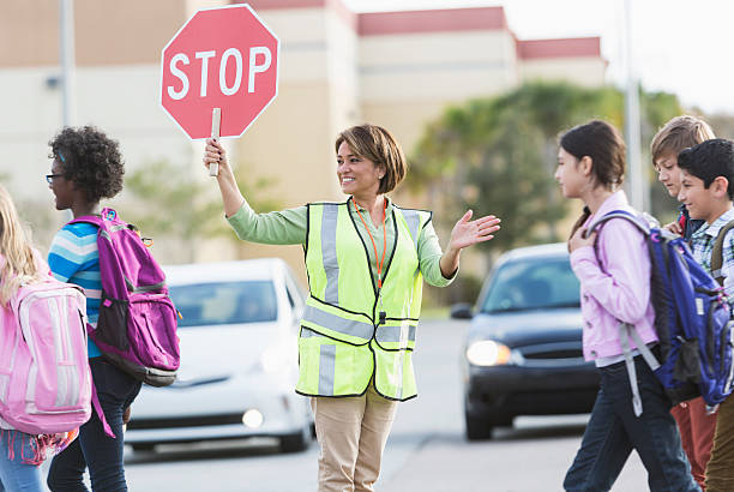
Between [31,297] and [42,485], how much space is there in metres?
0.74

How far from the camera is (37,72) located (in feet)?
261

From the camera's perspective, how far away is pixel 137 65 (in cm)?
7931

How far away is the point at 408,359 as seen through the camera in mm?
8781

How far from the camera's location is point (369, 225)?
8763 mm

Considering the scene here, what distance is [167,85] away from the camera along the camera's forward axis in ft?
30.1

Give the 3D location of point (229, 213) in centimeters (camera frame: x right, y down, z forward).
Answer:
(-54, -13, 841)

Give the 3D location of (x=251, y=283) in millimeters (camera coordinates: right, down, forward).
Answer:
(-1053, 344, 19399)

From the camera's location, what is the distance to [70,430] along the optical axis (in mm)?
7905

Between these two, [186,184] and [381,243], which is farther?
[186,184]

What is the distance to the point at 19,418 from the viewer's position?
7.77 m

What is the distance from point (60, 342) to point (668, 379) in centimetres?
222

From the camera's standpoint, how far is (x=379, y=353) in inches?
336

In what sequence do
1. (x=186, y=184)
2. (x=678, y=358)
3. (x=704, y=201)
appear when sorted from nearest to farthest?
(x=678, y=358) → (x=704, y=201) → (x=186, y=184)

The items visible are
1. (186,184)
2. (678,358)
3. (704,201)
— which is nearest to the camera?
(678,358)

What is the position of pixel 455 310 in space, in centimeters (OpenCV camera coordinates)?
(80, 58, 1943)

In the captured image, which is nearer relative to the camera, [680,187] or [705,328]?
[705,328]

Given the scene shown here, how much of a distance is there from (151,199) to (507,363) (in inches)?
2216

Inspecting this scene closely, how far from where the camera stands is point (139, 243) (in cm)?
870

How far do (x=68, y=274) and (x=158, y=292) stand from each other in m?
0.51

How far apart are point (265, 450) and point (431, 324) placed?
4622 cm

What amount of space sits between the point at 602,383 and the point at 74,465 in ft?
7.34

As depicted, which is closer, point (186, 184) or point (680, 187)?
point (680, 187)
